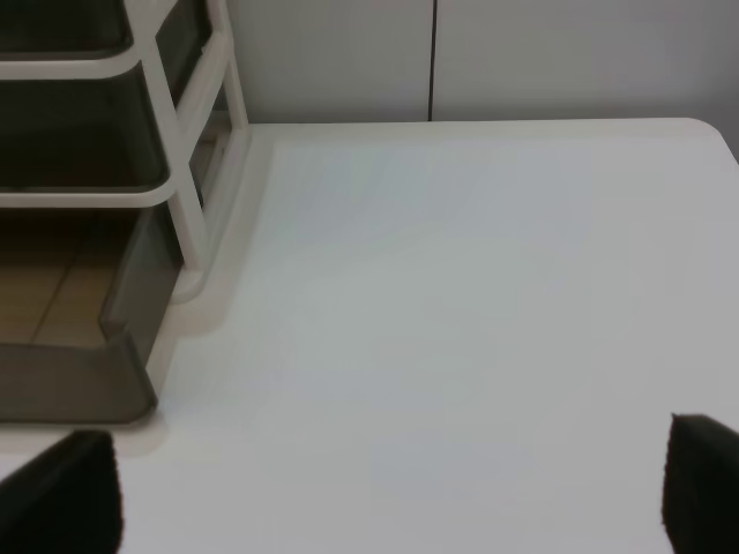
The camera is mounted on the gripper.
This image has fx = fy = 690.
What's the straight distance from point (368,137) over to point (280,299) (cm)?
22 cm
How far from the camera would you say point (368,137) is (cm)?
67 cm
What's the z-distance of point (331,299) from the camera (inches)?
20 in
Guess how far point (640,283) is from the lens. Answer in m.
0.52 m
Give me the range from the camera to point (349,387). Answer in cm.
46 cm
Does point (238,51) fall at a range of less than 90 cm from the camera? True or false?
True
